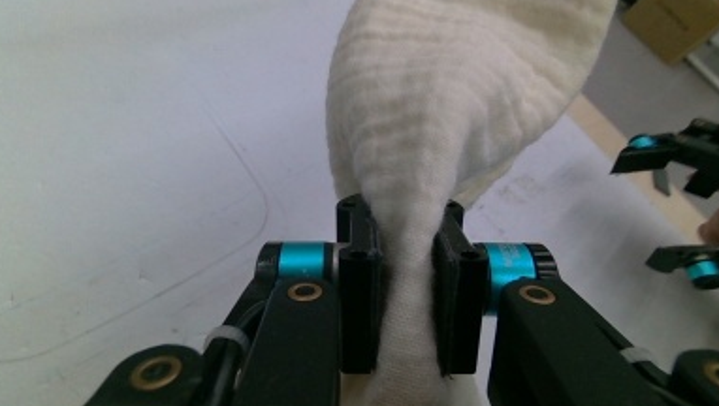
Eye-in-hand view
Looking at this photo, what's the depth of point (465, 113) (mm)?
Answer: 104 millimeters
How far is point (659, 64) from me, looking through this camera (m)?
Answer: 2.465 meters
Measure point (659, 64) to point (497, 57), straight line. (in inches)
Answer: 120.0 inches
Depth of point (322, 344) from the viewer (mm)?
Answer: 58 millimeters
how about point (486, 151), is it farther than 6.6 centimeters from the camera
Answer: yes
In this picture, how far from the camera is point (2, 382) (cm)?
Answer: 15.1 centimeters
